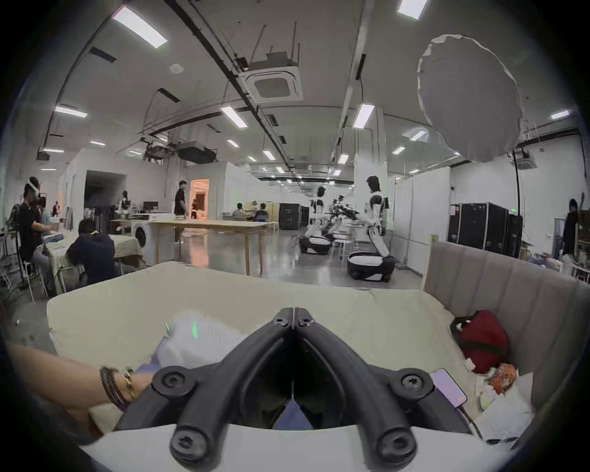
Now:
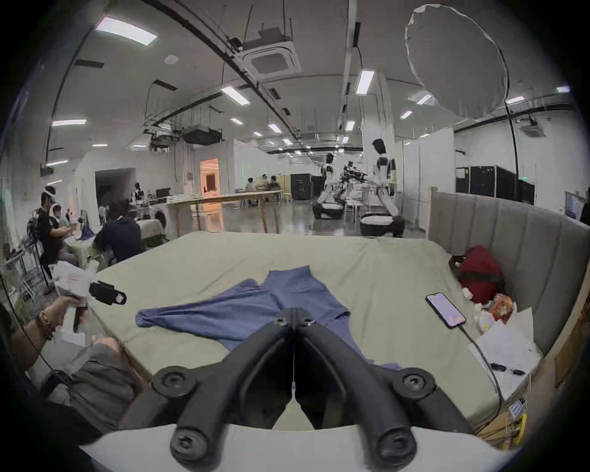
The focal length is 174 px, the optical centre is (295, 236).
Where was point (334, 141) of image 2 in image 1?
[325, 173]
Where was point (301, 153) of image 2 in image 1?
[292, 182]
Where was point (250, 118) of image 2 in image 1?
[246, 142]
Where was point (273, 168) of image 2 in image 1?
[263, 195]
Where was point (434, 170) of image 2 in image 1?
[427, 209]
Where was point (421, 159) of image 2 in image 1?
[414, 198]
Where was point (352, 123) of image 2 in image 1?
[346, 156]
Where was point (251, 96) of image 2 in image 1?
[249, 120]
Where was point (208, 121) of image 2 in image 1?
[204, 139]
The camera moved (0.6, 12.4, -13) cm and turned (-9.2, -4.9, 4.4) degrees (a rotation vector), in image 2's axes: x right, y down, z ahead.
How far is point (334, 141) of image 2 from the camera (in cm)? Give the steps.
Match in image 1: (325, 173)
Lens distortion: too large to triangulate
Depth by eye: about 791.1 cm
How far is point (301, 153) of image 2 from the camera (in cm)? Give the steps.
Match in image 1: (292, 182)
Lens distortion: too large to triangulate
Depth by eye: about 799.7 cm
